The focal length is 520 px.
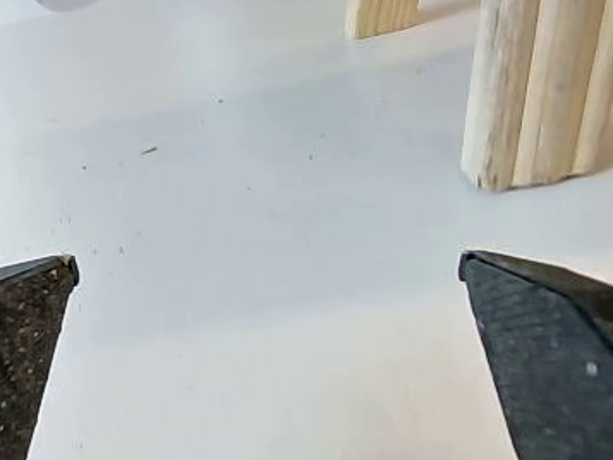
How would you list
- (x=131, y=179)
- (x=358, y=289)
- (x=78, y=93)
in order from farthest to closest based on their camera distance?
(x=78, y=93)
(x=131, y=179)
(x=358, y=289)

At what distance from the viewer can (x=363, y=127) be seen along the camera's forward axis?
0.769 feet

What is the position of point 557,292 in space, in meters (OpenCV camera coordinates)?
(0.033, 0.008, 0.073)

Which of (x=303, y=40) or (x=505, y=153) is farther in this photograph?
(x=303, y=40)

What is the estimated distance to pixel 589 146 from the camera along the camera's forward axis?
18.4 cm

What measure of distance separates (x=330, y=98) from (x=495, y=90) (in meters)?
0.10

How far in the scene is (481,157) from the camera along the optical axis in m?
0.19

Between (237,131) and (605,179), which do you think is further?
(237,131)

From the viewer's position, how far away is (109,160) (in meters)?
0.24

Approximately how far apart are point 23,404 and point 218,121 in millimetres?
200

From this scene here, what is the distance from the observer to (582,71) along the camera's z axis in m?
0.17

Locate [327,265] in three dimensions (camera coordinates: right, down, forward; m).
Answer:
(0.006, 0.011, 0.164)

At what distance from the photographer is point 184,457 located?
116 mm

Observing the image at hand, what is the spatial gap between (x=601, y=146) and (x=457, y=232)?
0.07m

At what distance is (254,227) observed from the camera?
0.18 metres

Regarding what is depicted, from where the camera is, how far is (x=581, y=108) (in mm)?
178

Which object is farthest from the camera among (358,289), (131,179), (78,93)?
(78,93)

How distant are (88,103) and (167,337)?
0.689 ft

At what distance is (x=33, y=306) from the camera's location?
0.08 meters

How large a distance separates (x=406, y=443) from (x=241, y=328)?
54 mm

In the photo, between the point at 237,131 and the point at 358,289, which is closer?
the point at 358,289

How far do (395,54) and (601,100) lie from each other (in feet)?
0.46

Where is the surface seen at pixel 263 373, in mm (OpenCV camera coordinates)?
(-11, 37, 133)
